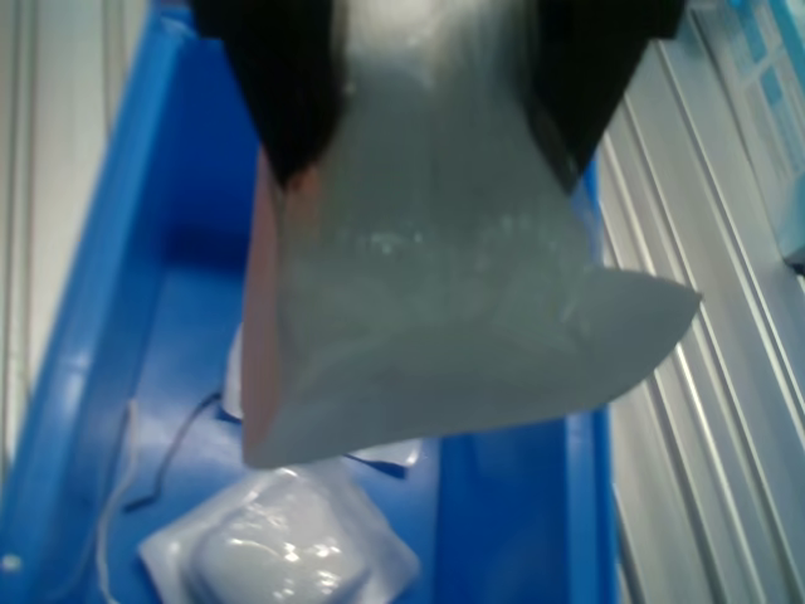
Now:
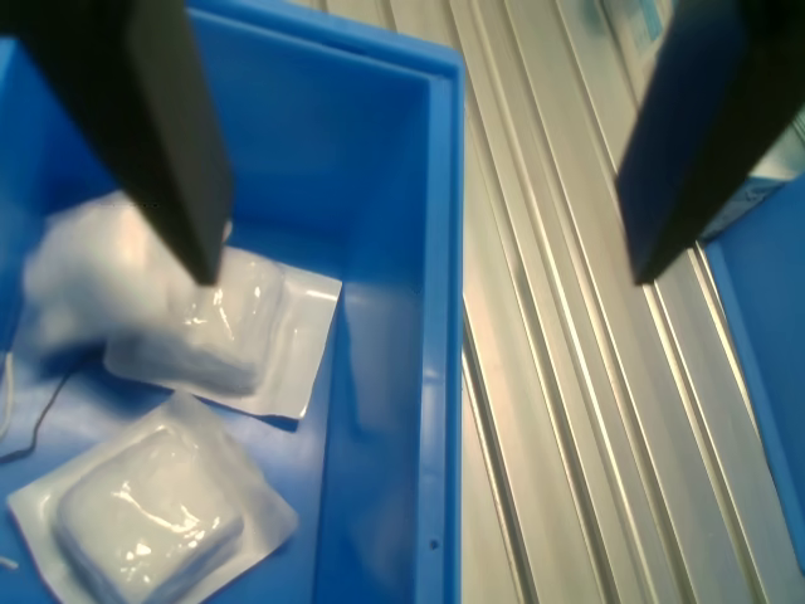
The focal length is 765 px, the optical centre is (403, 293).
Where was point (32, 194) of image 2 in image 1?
[154, 242]
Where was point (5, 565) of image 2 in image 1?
out of view
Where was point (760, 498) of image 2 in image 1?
out of view
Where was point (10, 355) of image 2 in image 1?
[134, 402]
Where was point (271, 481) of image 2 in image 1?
[392, 525]
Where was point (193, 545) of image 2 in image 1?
[327, 594]
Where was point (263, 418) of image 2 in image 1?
[374, 464]
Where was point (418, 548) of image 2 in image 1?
out of view
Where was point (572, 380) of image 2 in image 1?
[682, 413]
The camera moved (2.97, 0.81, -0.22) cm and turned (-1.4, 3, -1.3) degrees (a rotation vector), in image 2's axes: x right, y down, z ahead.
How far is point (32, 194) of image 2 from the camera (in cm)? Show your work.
Same point in image 1: (154, 242)
Lens distortion: small
Without the rotation = (154, 242) rotated by (1.4, -3, 1.3) degrees = (110, 216)
Parallax in x = 110 - 32 = 78 px
Pixels from centre = 110 - 403 = -293 px
Depth = (focal length * move right - pixels from centre * move ahead) / parallax = (765 * 2.97 - (-293) * (-0.22)) / 78 = (2272.05 - 64.46) / 78 = 2207.59 / 78 = 28.3 cm
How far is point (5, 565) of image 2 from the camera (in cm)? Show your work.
Same point in image 1: out of view, so can't triangulate
Depth by eye ≈ 26.8 cm
